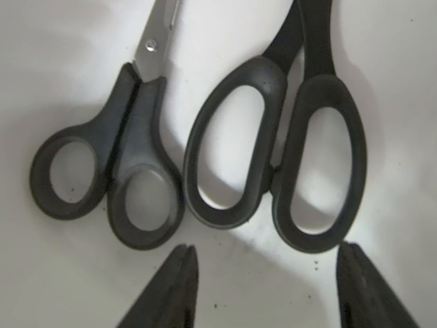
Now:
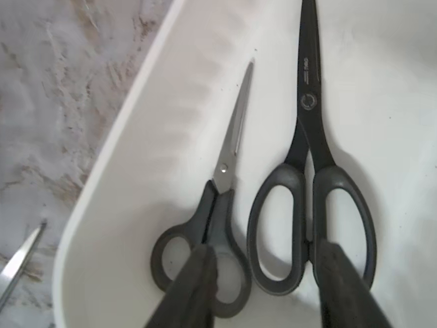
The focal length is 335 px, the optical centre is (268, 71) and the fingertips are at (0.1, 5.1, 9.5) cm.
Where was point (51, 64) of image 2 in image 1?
out of view
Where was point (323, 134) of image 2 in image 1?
[328, 28]
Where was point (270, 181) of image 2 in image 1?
[236, 77]
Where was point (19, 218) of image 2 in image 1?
out of view
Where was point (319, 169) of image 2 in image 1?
[310, 75]
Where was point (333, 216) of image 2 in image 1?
[314, 141]
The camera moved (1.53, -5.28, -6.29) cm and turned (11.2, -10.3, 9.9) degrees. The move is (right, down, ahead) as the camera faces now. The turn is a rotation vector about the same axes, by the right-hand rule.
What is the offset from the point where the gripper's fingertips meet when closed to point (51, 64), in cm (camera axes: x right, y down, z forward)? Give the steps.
Match in image 1: out of view, so can't triangulate
Estimated depth ≈ 25.8 cm
Right of the camera = (x - centre x) * depth / focal length = (51 - 268) * 25.8 / 335 = -16.7 cm
Down from the camera = (y - centre y) * depth / focal length = (64 - 71) * 25.8 / 335 = -0.5 cm
Offset = (right, down, depth) - fingertips = (-16.7, -0.5, 25.8) - (0.1, 5.1, 9.5) = (-16.8, -5.6, 16.3) cm
Would closing now pinch that exact spot? no
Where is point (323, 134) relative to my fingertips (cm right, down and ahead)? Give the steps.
Match in image 1: (328, 28)
Lens distortion: small
Without the rotation = (328, 28) rotated by (-11.2, 10.3, -9.9) degrees = (389, 78)
Shift in x = 389 - 323 = 66 px
Pixels from centre = 389 - 268 = 121 px
Depth = (focal length * move right - pixels from centre * move ahead) / shift = (335 * 1.53 - 121 * (-6.29)) / 66 = (512.55 - (-761.09)) / 66 = 1273.64 / 66 = 19.3 cm
Right of the camera ≈ 3.2 cm
Down from the camera ≈ 3.4 cm
Offset = (right, down, depth) - fingertips = (3.2, 3.4, 19.3) - (0.1, 5.1, 9.5) = (3.1, -1.7, 9.8) cm
Would closing now pinch that exact spot? no
